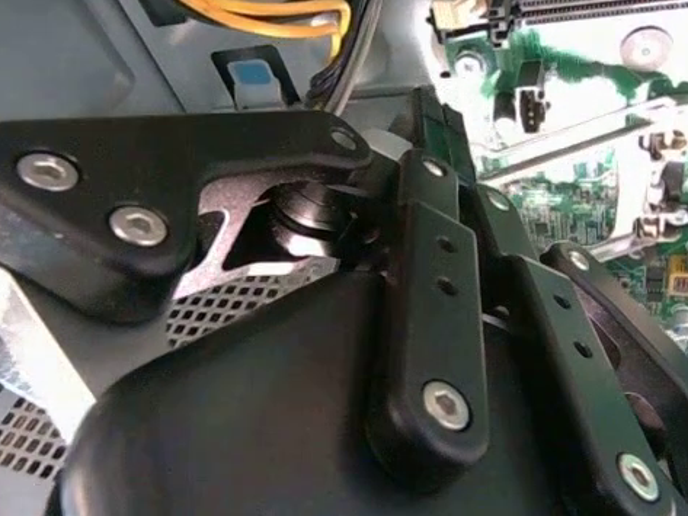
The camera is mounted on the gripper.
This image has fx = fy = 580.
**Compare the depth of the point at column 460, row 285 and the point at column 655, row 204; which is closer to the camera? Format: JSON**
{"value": "point at column 460, row 285"}

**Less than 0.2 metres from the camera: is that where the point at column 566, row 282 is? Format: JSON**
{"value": true}

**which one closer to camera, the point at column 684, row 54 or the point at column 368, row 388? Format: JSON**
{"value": "point at column 368, row 388"}

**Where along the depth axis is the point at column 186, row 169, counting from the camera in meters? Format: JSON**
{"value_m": 0.090}

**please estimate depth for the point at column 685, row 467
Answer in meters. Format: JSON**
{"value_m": 0.093}

